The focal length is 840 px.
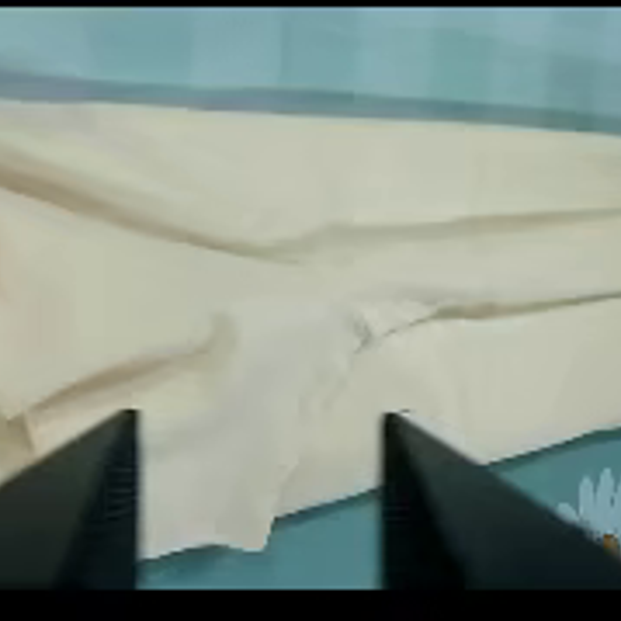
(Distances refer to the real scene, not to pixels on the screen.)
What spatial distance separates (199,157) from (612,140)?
0.788ft

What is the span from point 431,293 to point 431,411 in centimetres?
5.8

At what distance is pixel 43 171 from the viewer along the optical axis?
0.937 feet

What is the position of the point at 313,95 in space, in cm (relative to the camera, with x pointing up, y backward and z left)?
(8.9, -34.4, -0.1)

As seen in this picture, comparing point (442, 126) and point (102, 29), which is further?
point (442, 126)

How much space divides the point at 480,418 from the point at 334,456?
0.091 m

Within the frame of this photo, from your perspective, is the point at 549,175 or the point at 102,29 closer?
the point at 102,29

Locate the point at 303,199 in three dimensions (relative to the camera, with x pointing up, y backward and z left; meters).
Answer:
(0.046, -0.347, 0.003)

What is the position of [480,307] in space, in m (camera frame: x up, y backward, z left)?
(0.002, -0.416, -0.084)

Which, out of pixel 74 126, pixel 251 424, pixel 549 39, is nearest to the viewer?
pixel 74 126

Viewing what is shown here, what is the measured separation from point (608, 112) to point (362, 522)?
9.86 inches

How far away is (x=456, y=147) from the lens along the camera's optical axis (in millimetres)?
388

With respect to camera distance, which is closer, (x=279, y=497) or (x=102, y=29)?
(x=102, y=29)

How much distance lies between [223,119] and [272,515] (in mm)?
168

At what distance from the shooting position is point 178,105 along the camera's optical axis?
1.019 feet

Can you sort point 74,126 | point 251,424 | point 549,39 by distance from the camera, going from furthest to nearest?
point 549,39, point 251,424, point 74,126

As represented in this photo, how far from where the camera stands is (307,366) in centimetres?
36.1

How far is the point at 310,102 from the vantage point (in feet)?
1.126

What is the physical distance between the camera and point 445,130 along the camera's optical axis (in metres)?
0.384

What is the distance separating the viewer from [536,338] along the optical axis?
0.441 metres

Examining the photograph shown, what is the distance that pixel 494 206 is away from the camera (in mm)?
407

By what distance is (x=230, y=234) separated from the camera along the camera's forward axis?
331 mm

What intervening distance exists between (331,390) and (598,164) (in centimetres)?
19.3
